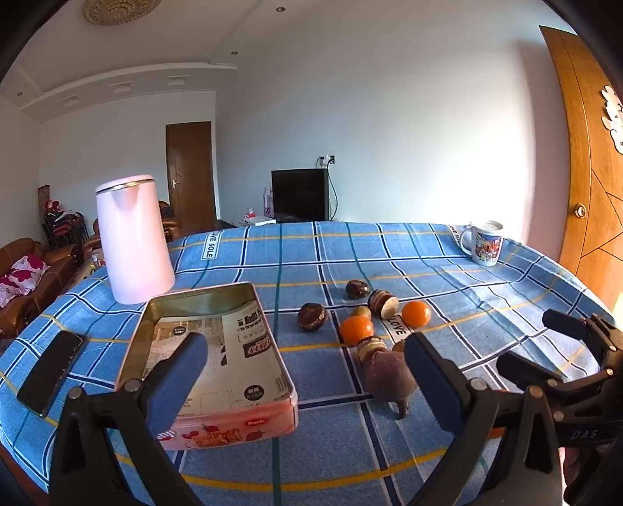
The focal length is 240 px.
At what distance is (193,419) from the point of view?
123 millimetres

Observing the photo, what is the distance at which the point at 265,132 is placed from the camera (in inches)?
96.56

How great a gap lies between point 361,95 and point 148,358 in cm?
185.2

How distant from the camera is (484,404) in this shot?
0.048 metres

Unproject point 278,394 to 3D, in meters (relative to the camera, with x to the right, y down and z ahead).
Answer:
(-0.023, 0.115, 0.191)

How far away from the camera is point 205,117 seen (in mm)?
3533

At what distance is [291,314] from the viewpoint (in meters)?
0.320

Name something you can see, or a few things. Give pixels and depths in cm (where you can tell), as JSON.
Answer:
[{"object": "pink kettle", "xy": [134, 241], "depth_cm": 32.0}, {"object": "pink tin box", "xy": [234, 424], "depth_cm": 13.3}, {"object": "phone", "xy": [51, 372]}]

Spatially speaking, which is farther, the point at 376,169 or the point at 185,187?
the point at 185,187

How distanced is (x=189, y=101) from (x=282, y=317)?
4.722m

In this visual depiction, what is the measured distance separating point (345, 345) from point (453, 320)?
16.2 cm

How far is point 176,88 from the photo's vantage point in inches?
111.72

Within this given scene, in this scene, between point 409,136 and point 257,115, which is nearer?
point 409,136

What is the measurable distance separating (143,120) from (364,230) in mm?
4434

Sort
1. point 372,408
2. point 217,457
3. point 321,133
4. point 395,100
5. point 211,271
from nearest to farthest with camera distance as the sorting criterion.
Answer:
1. point 217,457
2. point 372,408
3. point 211,271
4. point 395,100
5. point 321,133

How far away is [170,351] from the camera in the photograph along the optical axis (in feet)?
0.785

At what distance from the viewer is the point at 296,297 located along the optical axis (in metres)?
0.363

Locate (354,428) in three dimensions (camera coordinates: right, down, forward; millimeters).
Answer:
(41, 132, 158)
